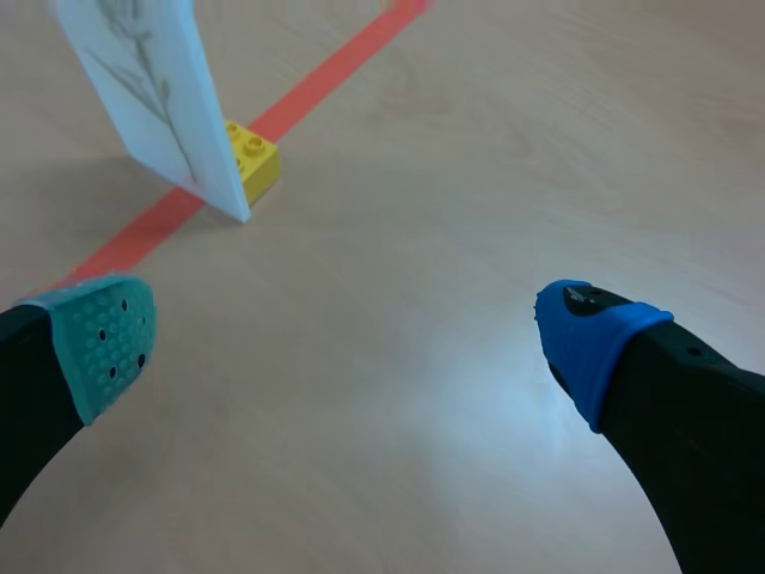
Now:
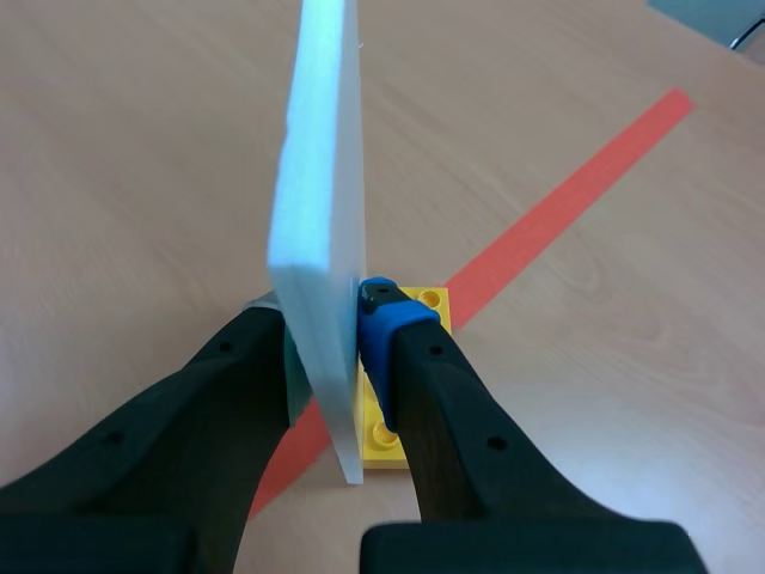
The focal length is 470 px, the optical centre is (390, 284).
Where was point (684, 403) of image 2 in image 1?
[484, 143]
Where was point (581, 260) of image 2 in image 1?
[405, 57]
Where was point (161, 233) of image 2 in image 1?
[55, 86]
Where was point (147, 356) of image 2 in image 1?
[58, 168]
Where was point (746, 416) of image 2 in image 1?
[534, 146]
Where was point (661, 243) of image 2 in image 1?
[476, 37]
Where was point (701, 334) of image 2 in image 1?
[503, 96]
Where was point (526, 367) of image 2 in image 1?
[356, 135]
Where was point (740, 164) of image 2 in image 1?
out of view
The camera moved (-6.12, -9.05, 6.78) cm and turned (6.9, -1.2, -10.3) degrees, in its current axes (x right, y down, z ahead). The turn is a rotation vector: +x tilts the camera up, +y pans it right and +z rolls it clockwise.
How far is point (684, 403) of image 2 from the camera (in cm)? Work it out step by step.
Same point in image 1: (484, 143)
Lens distortion: small
Corrected for the turn = (484, 143) rotated by (-6.9, 1.2, 10.3) degrees = (510, 221)
Shift in y = 221 - 403 = -182 px
Pixels from centre = 221 - 284 = -63 px
Depth = (focal length · move down - pixels from centre · move ahead) / shift = (470 · (-9.05) - (-63) · 6.78) / (-182) = (-4253.5 - (-427.14)) / (-182) = -3826.36 / (-182) = 21.0 cm
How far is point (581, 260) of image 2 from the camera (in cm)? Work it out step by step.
Same point in image 1: (405, 57)
Lens distortion: small
Corrected for the turn = (405, 57) rotated by (-6.9, 1.2, 10.3) degrees = (447, 129)
Shift in x = 447 - 581 = -134 px
Pixels from centre = 447 - 390 = 57 px
Depth = (focal length · move right - pixels from centre · move ahead) / shift = (470 · (-6.12) - 57 · 6.78) / (-134) = (-2876.4 - 386.46) / (-134) = -3262.86 / (-134) = 24.3 cm
